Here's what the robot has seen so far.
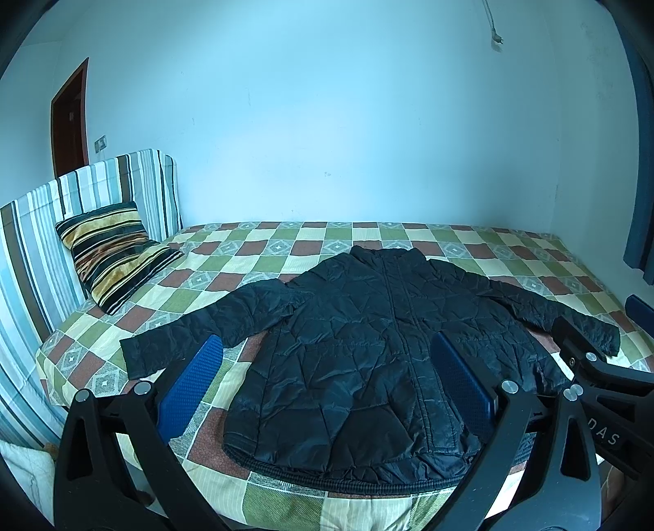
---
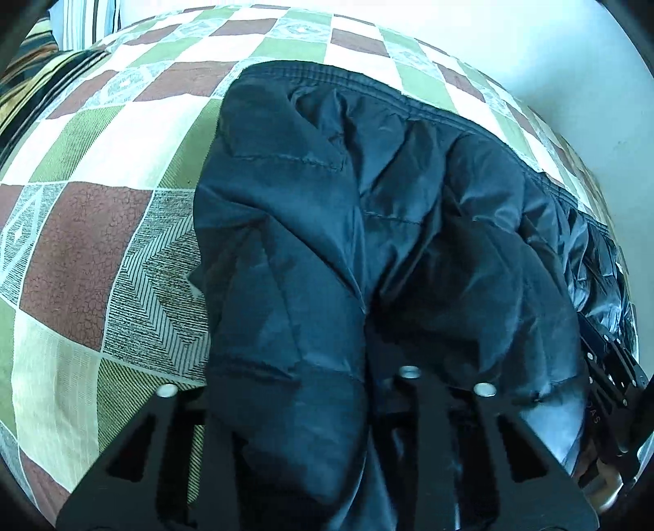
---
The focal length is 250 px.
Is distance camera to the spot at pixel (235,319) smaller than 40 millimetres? no
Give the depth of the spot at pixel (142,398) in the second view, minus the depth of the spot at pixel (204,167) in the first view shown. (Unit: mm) -924 millimetres
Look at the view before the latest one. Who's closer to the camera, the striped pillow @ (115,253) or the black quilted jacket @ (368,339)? the black quilted jacket
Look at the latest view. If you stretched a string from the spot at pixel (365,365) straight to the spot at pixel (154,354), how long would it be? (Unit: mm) 98 millimetres
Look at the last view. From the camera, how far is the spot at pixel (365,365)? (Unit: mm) 83 millimetres
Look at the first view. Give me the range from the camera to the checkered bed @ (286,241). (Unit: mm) 869 millimetres
